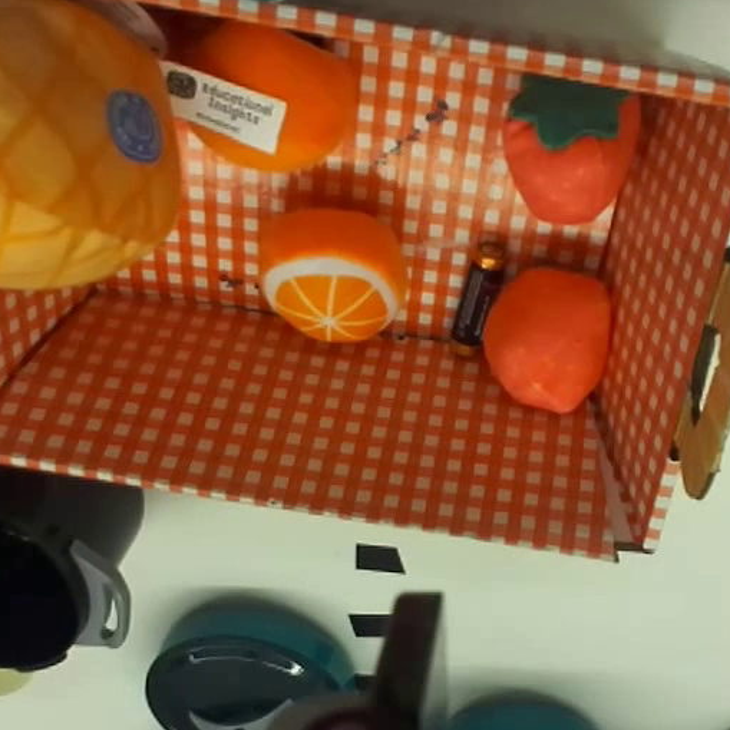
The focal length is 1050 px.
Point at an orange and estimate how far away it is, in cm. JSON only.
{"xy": [333, 264], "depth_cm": 39.0}
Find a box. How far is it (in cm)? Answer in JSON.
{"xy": [135, 379], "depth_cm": 41.4}
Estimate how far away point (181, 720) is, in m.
0.60
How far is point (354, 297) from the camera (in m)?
0.40
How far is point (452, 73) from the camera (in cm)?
38.7
